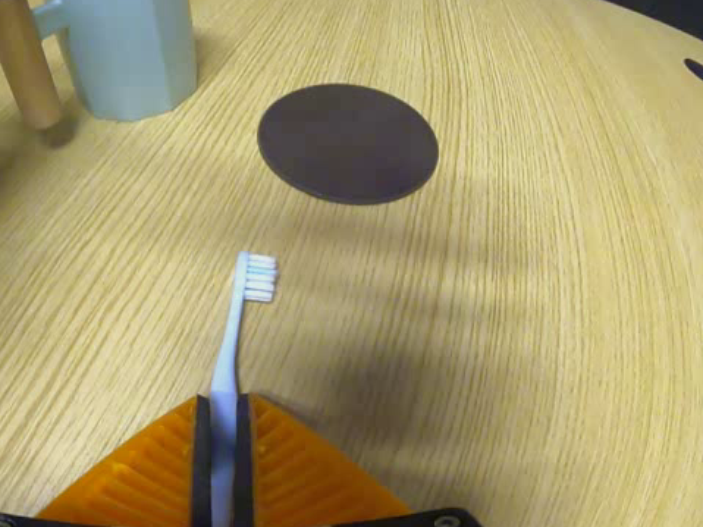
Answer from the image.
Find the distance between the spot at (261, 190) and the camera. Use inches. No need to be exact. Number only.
9
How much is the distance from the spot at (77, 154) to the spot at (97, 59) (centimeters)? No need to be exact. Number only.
6
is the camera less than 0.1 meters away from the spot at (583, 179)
No
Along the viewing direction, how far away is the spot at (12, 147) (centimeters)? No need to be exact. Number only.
21
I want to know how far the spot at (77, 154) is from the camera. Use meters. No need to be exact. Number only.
0.22
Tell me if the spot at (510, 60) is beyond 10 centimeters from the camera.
Yes
